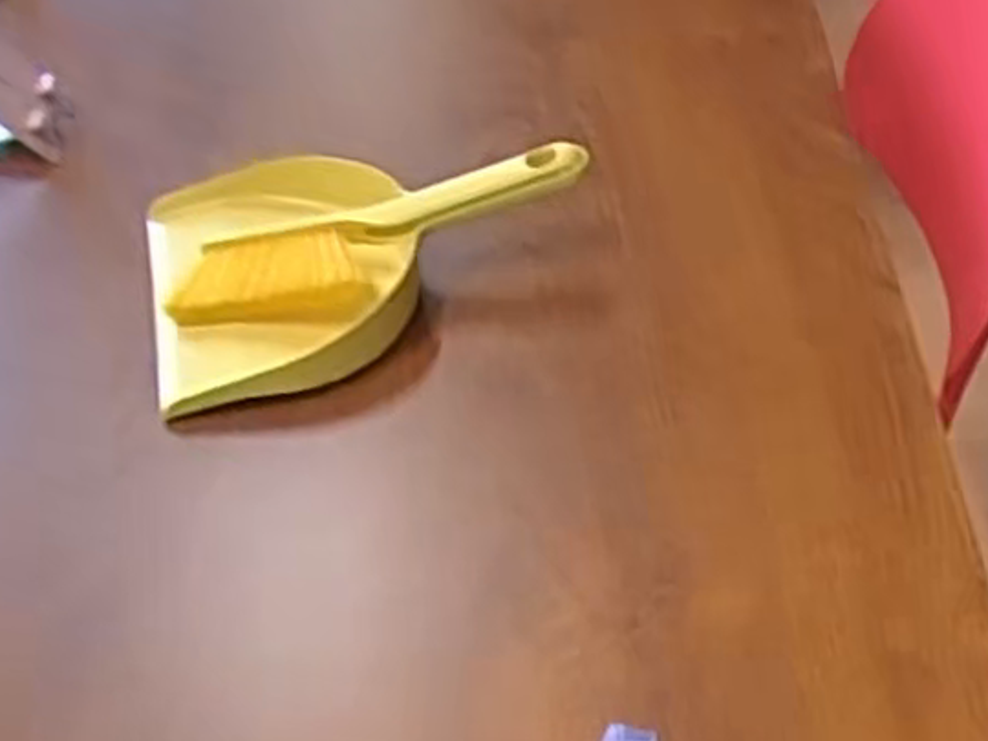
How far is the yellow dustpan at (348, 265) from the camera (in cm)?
74.1
